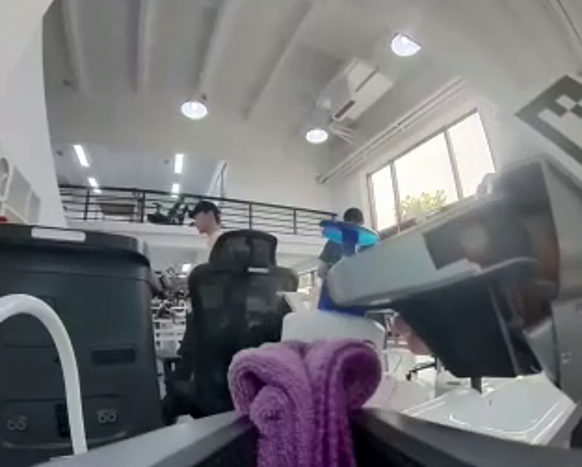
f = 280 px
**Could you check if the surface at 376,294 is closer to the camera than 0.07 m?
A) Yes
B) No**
B

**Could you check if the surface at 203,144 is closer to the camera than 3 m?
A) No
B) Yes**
A

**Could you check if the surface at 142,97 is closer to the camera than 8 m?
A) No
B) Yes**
B

